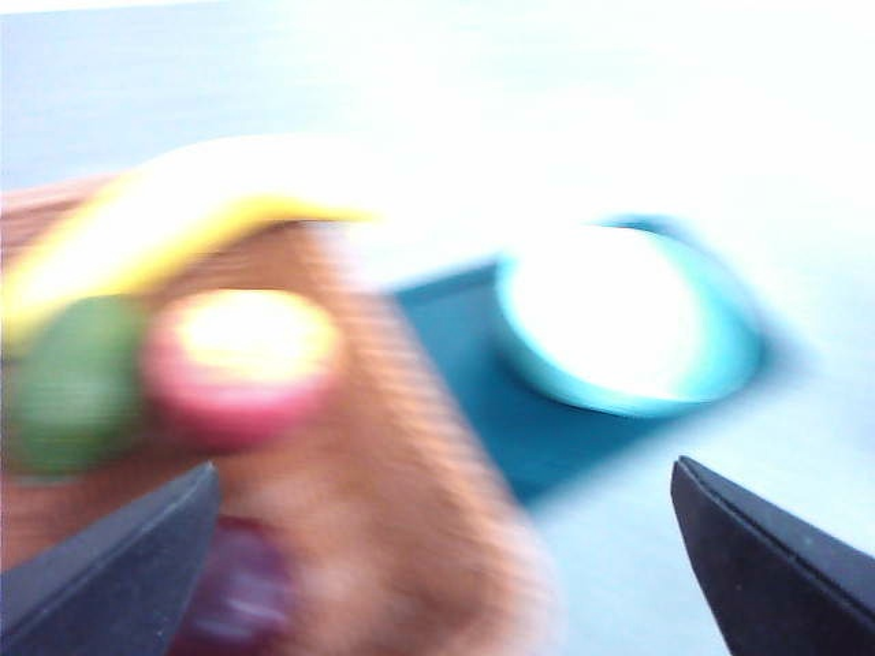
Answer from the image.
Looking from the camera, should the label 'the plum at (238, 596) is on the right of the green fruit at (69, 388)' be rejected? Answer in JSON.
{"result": "no"}

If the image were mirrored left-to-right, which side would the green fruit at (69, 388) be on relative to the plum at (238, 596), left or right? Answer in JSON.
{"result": "right"}

